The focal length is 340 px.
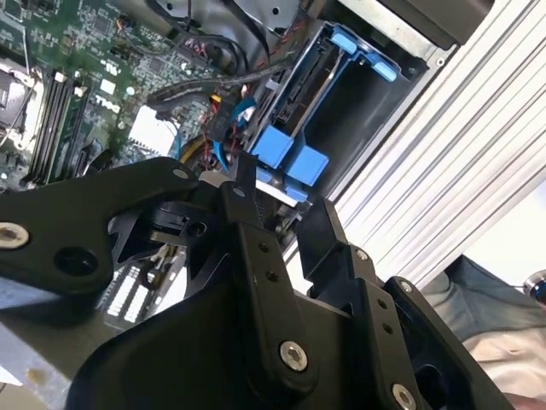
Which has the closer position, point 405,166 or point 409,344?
point 409,344

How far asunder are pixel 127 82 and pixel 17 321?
0.34 m

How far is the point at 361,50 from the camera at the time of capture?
0.22 metres

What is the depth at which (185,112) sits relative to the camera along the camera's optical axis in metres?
0.36

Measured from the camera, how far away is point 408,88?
0.710ft

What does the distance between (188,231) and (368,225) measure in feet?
1.27

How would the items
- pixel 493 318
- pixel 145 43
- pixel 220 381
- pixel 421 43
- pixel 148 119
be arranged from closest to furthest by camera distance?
pixel 220 381 → pixel 421 43 → pixel 145 43 → pixel 148 119 → pixel 493 318

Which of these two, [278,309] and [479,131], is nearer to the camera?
[278,309]

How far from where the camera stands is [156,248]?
0.10 m

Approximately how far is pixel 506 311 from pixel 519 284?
6.72 inches

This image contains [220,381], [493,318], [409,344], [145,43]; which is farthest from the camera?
[493,318]

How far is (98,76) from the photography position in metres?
0.35

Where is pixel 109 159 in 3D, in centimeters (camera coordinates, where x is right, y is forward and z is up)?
(-18.4, 38.1, 5.0)

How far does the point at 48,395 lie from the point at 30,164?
1.384 ft

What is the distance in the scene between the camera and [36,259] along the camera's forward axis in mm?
61

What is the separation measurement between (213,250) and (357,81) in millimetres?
257

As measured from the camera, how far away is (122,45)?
33.4cm

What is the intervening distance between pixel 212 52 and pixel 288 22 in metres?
0.11

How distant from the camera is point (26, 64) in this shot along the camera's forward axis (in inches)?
13.48

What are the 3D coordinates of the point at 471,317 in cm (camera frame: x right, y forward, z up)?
(45.9, 77.1, -26.2)

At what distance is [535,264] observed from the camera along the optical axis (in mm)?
632

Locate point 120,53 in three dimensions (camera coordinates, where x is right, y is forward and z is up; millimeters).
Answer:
(-152, 337, 151)
